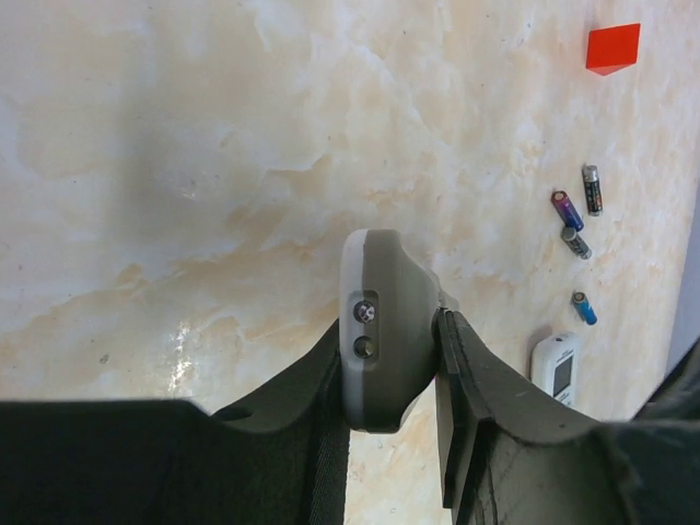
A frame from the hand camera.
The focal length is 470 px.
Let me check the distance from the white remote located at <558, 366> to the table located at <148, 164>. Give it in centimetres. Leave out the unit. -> 29.0
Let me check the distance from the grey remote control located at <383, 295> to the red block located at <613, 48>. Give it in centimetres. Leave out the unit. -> 30.4
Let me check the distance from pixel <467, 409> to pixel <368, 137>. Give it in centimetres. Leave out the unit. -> 14.1
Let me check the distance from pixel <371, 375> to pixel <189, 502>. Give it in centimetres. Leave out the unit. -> 7.5
